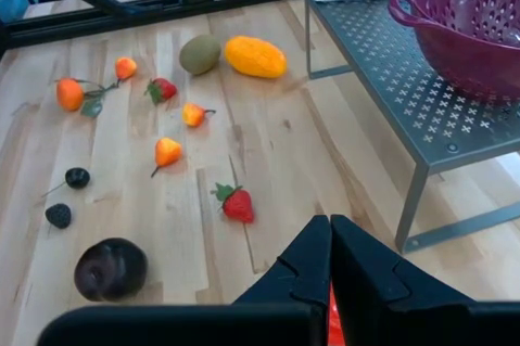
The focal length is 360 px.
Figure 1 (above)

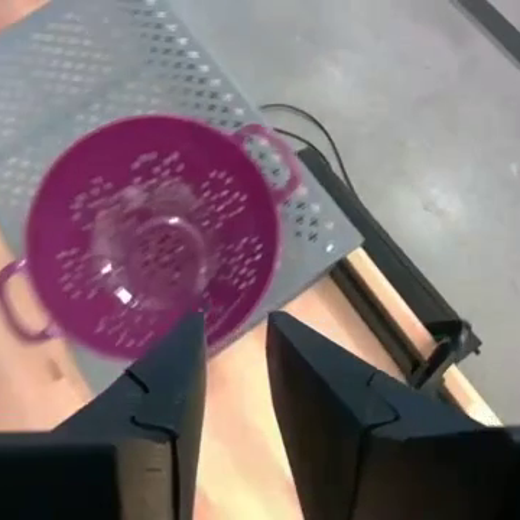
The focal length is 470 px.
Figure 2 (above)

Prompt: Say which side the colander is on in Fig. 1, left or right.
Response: right

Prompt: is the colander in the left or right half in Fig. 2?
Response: left

